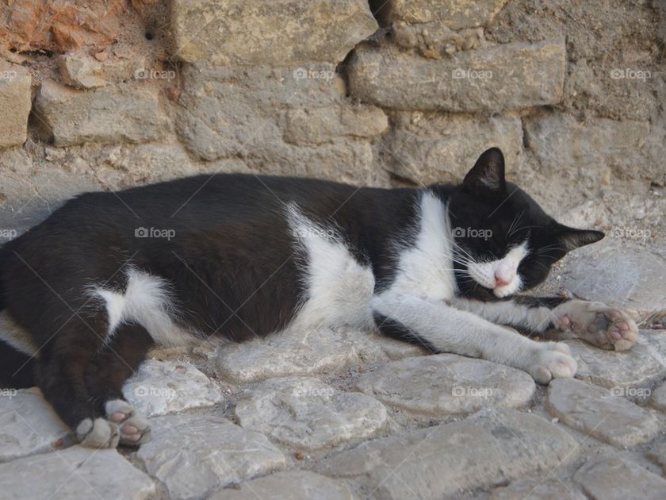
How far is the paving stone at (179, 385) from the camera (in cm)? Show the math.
Edge pixels: (125, 398), (218, 385)
True size ≈ 32.1 cm
Size in pixels = sqrt((218 - 125)^2 + (398 - 385)^2) = 94 px
Focal length ≈ 710 px
Distance from the camera = focal length * true size / size in pixels = 710 * 32.1 / 94 = 242.5 cm
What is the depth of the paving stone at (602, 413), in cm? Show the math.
Edge pixels: (547, 386), (656, 435)
True size ≈ 39.7 cm
Size in pixels = sqrt((656 - 547)^2 + (435 - 386)^2) = 120 px
Distance from the camera = focal length * true size / size in pixels = 710 * 39.7 / 120 = 234.9 cm
